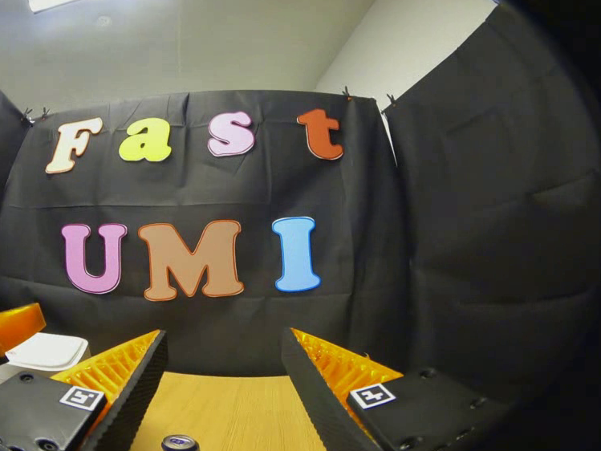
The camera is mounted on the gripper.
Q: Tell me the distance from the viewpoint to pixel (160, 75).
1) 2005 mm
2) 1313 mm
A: 1) 2005 mm
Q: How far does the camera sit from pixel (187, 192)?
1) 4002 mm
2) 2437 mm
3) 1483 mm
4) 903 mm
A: 4) 903 mm
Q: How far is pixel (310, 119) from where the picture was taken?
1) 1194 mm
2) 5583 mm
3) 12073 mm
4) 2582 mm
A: 1) 1194 mm
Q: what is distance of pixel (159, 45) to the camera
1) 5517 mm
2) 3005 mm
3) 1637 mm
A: 3) 1637 mm
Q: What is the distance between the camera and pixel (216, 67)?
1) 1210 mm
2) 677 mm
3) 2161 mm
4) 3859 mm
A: 3) 2161 mm
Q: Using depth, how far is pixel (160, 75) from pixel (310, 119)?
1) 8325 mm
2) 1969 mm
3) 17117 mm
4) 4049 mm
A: 2) 1969 mm
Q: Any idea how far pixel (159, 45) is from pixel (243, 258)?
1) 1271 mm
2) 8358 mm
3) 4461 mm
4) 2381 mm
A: 4) 2381 mm
